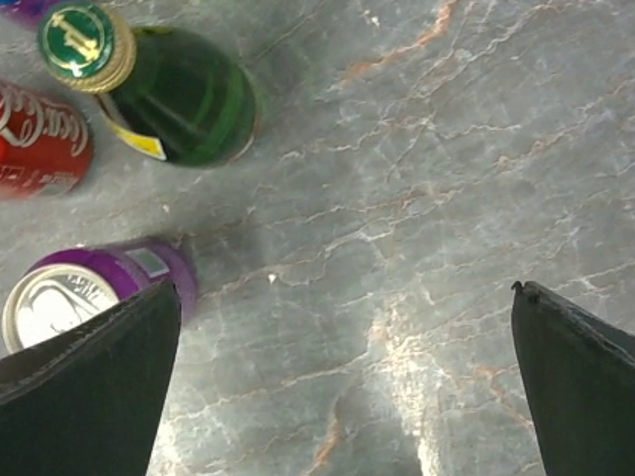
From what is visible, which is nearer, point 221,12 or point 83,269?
point 83,269

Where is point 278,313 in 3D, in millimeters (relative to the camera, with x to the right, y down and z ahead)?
(-24, 48, 377)

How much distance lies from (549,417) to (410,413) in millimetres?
268

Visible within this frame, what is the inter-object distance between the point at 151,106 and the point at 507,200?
22.9 centimetres

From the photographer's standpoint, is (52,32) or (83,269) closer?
(52,32)

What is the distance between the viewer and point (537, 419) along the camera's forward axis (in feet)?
0.419

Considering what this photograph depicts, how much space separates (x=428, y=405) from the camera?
1.230 feet

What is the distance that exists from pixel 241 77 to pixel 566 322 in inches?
9.09

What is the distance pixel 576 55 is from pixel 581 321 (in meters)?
0.301

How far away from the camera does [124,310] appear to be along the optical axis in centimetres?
12.2

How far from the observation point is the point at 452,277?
0.370 meters

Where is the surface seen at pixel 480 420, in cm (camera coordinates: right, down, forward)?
(10.5, 11.7, 37.4)

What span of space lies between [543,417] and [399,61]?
0.931 ft

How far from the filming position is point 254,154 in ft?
1.223

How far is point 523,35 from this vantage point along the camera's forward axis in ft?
1.179

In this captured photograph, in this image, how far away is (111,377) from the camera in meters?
0.109

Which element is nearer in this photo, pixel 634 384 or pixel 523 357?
pixel 634 384

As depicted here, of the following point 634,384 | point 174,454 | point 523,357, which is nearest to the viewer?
point 634,384

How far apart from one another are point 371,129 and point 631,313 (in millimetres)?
203

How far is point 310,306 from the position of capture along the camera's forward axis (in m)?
0.376

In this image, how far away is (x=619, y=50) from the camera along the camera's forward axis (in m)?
0.356

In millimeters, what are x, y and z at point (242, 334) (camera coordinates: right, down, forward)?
(-47, 61, 379)

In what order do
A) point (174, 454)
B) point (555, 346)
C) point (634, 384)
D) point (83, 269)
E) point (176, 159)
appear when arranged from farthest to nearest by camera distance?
point (174, 454)
point (176, 159)
point (83, 269)
point (555, 346)
point (634, 384)
